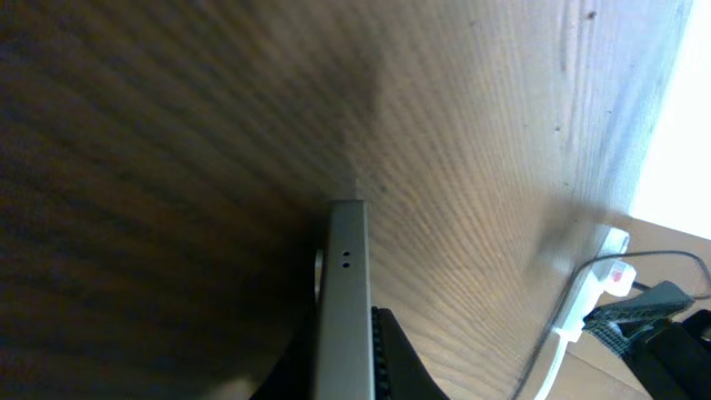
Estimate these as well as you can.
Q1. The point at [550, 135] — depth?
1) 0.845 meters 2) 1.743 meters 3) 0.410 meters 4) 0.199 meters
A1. 4)

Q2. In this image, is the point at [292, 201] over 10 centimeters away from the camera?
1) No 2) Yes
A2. 1)

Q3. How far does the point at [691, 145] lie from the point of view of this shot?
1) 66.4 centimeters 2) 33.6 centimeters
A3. 1)

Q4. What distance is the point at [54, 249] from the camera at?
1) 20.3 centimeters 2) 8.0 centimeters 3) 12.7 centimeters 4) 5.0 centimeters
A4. 4)

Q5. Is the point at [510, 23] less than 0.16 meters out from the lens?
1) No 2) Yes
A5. 2)

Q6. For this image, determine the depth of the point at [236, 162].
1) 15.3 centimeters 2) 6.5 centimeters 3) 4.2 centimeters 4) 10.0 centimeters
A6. 2)

